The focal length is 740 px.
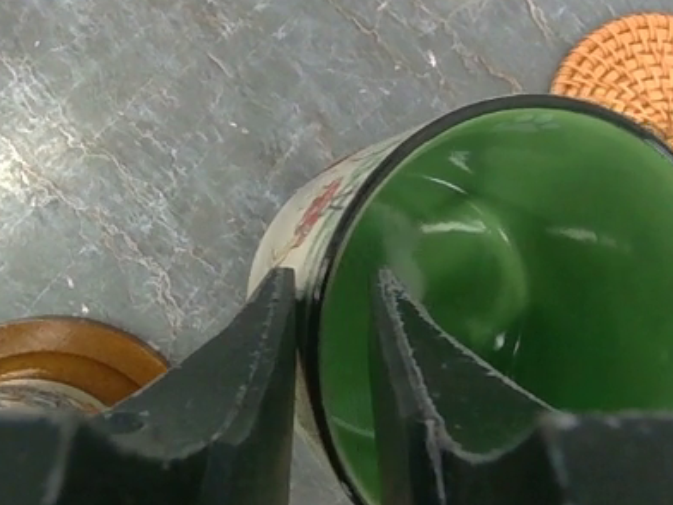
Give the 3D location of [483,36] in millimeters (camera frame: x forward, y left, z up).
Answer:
(278, -56, 82)

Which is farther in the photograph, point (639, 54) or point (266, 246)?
point (639, 54)

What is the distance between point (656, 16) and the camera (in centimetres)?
28.5

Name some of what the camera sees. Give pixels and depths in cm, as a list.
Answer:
- green-inside cup (553, 263): 20.1 cm
- rattan coaster (668, 105): 28.5 cm

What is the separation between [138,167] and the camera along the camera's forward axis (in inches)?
10.15

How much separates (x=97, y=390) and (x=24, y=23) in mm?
127

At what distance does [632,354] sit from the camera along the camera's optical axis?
182 millimetres

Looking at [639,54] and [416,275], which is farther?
[639,54]

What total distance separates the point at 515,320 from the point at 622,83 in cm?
12.4

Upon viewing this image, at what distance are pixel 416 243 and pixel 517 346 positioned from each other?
42 millimetres

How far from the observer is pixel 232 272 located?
0.264 metres

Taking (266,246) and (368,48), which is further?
(368,48)

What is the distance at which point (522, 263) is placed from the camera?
0.689 feet

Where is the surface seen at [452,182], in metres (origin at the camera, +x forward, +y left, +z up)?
(0.207, -0.033, 0.020)

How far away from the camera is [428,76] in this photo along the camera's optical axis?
0.275 metres

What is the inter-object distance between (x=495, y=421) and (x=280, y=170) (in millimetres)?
199

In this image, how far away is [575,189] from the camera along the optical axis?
6.96 inches

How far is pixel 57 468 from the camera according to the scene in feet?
0.124
